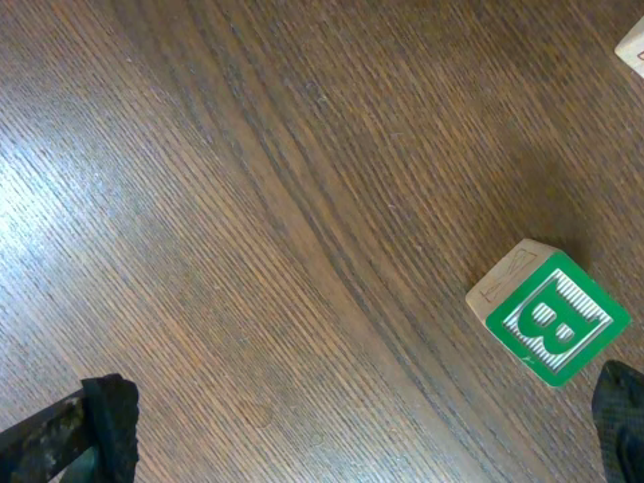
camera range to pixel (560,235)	0.148 metres
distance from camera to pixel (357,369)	0.162 metres
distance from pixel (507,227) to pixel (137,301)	0.140 metres
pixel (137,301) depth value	0.170 metres
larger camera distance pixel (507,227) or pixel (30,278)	pixel (30,278)
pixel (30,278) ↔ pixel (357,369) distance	0.130 metres
